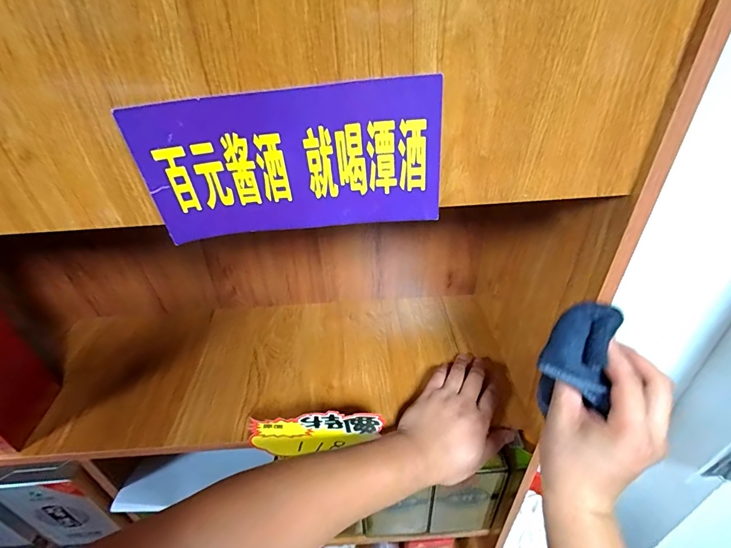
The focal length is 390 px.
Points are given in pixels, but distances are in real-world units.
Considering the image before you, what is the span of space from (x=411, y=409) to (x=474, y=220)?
30.3 cm

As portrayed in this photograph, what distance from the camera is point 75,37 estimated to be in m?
0.22

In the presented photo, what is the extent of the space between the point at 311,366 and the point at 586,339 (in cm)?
37.9

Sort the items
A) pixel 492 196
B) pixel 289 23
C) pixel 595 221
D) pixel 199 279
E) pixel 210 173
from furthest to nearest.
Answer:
pixel 199 279 > pixel 595 221 > pixel 492 196 > pixel 210 173 > pixel 289 23

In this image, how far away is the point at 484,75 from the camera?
244mm

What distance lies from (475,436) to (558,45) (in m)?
0.41

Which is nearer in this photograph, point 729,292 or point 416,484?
point 416,484

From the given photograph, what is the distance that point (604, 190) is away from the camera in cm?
29.4

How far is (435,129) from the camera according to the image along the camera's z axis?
257 millimetres

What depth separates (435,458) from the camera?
444 mm

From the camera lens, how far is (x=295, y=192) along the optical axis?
282 mm

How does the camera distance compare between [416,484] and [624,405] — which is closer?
[624,405]

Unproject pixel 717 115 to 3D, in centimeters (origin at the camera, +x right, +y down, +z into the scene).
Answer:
(60.8, -27.3, 67.2)

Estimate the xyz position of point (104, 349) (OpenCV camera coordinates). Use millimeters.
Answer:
(-432, 125, 643)

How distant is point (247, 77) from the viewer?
23.9cm

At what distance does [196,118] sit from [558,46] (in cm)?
22.5

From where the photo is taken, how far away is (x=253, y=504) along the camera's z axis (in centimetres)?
34.5

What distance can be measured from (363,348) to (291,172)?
0.39 metres

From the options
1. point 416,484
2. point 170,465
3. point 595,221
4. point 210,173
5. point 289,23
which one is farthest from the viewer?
point 170,465

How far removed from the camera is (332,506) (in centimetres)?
37.2

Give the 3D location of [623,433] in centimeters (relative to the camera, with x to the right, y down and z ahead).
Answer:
(20.4, 12.6, 30.8)

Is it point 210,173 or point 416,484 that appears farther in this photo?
point 416,484

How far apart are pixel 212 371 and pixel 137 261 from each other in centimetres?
23.1
